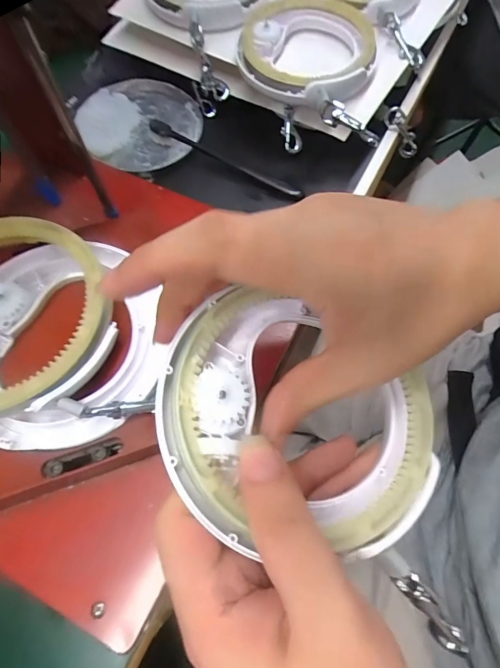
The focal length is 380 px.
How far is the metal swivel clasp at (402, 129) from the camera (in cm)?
42.0
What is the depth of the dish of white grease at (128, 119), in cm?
40.7
